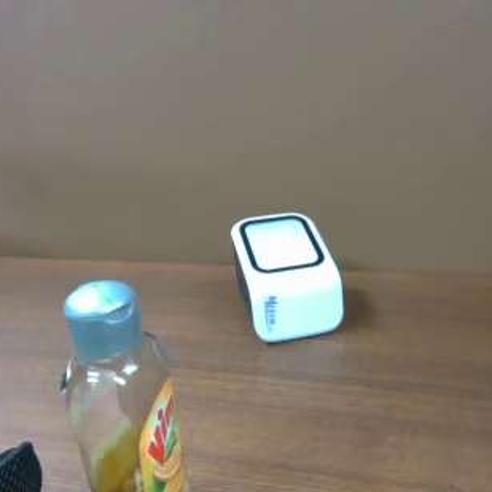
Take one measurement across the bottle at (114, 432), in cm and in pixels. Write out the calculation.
Actual span ≈ 4.4 cm
Edges: (77, 441), (175, 419)
Apparent span = √((175 − 77)² + (441 − 419)²) = 100 px
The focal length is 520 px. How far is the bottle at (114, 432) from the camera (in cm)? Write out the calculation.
Depth = focal length × actual span ÷ apparent span = 520 × 4.4 ÷ 100 = 22.9 cm
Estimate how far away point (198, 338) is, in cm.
51.1
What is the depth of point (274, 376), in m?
0.45
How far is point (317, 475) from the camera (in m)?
0.34
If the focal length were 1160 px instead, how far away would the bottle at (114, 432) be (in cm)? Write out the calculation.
Depth = focal length × actual span ÷ apparent span = 1160 × 4.4 ÷ 100 = 51.0 cm
